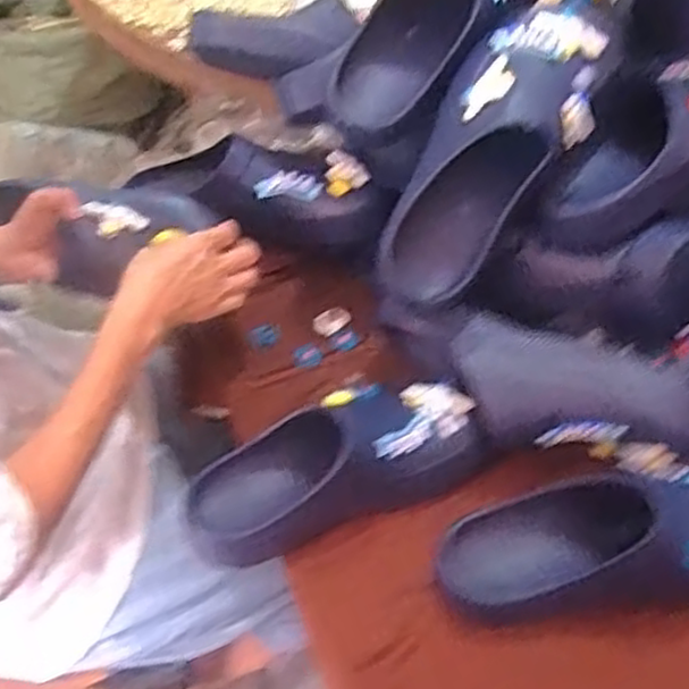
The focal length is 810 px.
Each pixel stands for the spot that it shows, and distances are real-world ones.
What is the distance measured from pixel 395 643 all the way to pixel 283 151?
517 millimetres

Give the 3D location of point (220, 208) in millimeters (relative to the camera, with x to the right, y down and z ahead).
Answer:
(-131, -145, 857)

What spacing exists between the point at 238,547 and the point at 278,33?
1.768ft

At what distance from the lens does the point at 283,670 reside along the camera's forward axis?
119.5 centimetres

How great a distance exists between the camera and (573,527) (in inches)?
24.70

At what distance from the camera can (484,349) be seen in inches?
27.76

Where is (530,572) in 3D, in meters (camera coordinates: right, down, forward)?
(0.144, 0.176, 0.622)

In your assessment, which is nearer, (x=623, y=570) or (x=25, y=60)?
(x=623, y=570)

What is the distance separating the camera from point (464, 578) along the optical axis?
2.098ft

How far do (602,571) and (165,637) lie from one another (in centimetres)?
44.2

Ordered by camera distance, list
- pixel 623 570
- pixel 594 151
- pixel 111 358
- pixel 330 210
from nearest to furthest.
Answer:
pixel 623 570 → pixel 111 358 → pixel 594 151 → pixel 330 210

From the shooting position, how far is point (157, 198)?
33.12 inches

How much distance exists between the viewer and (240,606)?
848 millimetres

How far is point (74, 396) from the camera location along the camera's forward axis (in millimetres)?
654

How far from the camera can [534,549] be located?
0.631 metres

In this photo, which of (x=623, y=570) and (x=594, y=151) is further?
(x=594, y=151)

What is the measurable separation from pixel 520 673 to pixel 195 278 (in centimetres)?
41.3

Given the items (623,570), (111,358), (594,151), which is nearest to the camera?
(623,570)

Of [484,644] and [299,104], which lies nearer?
[484,644]

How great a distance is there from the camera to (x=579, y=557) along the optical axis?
61.1 cm

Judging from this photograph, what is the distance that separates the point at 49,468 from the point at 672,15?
26.93 inches

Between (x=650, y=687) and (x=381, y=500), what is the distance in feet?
0.825

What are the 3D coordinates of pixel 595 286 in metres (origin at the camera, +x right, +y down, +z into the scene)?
(0.226, -0.052, 0.715)
